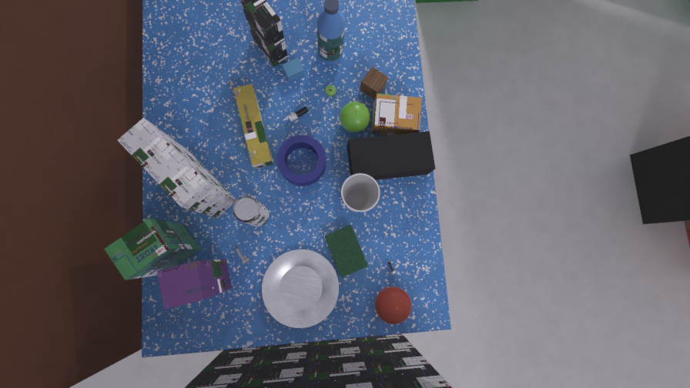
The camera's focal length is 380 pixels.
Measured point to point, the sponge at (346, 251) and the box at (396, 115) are 331 millimetres apart.
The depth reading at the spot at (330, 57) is 910 millimetres.
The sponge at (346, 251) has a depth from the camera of 850 millimetres.
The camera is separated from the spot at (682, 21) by 2094 millimetres.
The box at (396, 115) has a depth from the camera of 869 millimetres.
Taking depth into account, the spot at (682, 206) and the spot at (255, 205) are 1927 millimetres apart.
